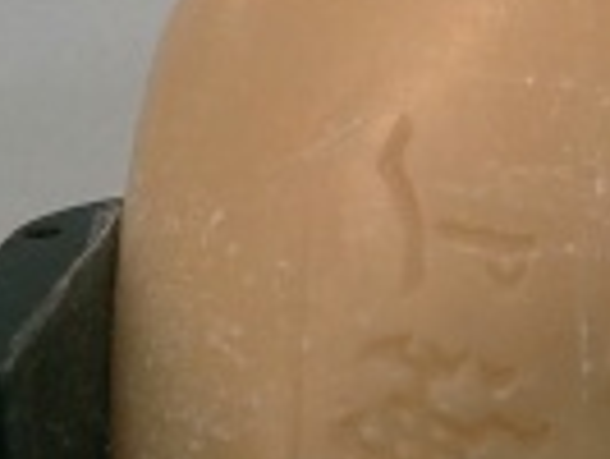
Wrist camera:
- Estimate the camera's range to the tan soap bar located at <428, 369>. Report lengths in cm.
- Around 7.5 cm.
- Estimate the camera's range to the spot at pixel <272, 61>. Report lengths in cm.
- Around 8.3 cm.
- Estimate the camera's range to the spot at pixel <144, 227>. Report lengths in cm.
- Around 8.6 cm.
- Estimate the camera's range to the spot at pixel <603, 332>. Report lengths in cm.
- Around 7.7 cm.
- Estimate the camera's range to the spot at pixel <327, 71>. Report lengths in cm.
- Around 8.1 cm.
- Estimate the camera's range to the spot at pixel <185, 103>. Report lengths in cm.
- Around 8.7 cm.
